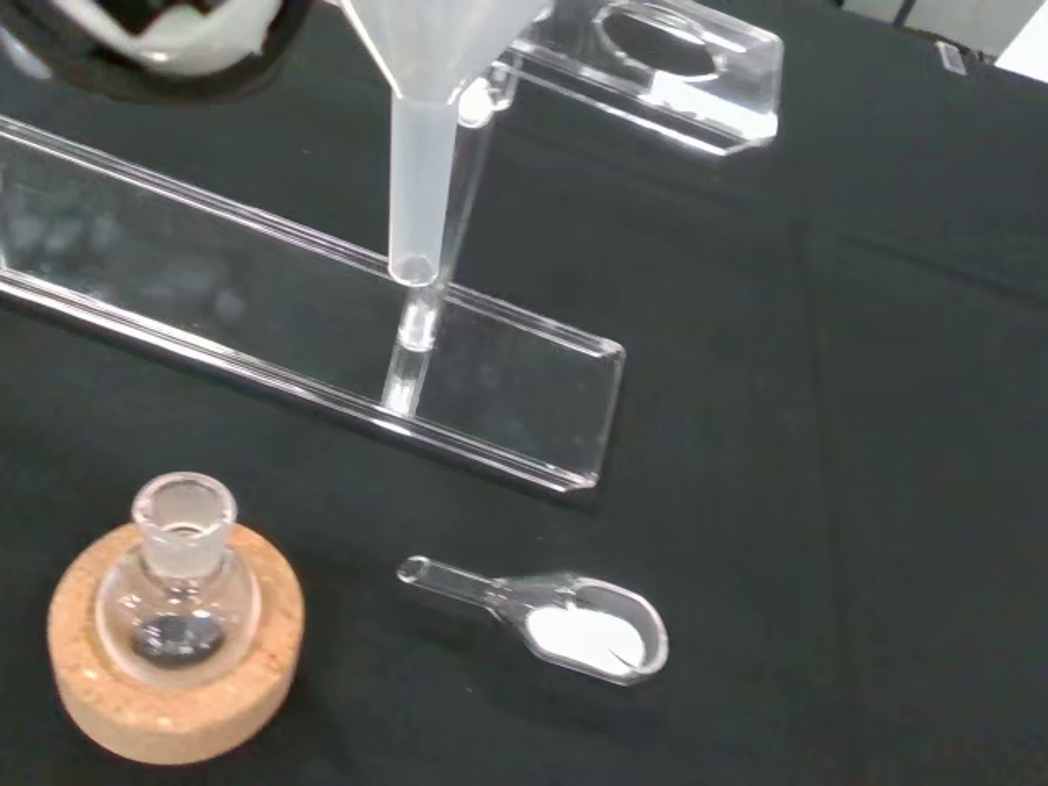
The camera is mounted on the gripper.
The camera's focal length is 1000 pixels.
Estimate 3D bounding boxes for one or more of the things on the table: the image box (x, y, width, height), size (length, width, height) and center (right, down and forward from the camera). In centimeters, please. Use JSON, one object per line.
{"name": "glass weighing scoop", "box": [398, 555, 270, 131], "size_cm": [10.5, 2.8, 2.8], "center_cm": [0.4, 8.5, 38.4]}

